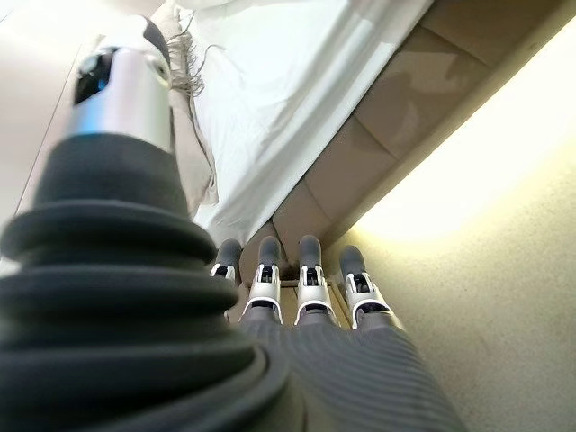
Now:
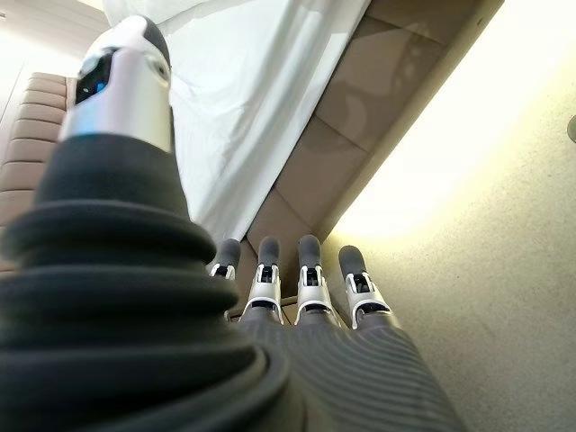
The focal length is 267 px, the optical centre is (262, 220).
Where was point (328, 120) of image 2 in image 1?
[365, 122]
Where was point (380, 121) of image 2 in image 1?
[415, 131]
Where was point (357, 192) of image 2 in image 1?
[383, 195]
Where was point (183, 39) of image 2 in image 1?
[239, 24]
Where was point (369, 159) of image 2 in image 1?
[398, 167]
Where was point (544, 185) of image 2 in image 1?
[567, 217]
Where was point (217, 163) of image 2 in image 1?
[254, 150]
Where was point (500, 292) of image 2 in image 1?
[503, 311]
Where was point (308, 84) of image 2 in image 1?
[351, 85]
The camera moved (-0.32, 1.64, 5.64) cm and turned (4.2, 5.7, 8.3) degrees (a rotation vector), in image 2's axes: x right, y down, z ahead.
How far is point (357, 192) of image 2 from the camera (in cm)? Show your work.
Match in image 1: (383, 195)
Lens distortion: small
With the camera's turn undone = (383, 195) rotated by (-4.2, -5.7, -8.3) degrees = (349, 201)
Parallax in y = 201 − 192 = 9 px, too small to triangulate
Estimated depth ≈ 60.9 cm
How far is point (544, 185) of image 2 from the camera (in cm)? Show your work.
Match in image 1: (567, 217)
Lens distortion: too large to triangulate
Estimated depth ≈ 45.9 cm
